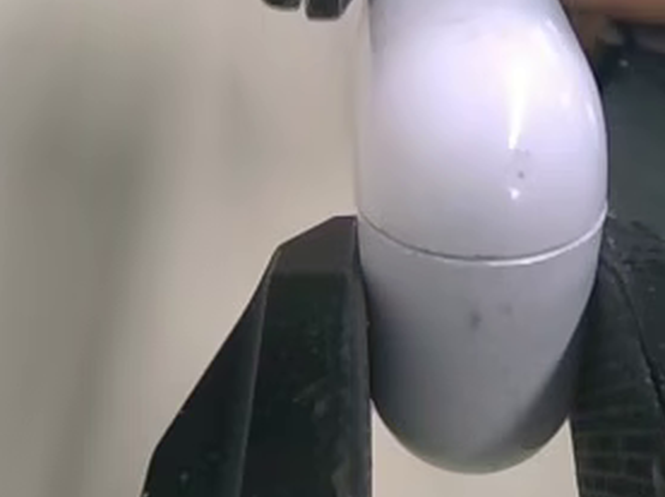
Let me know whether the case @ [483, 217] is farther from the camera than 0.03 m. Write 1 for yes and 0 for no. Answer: 1
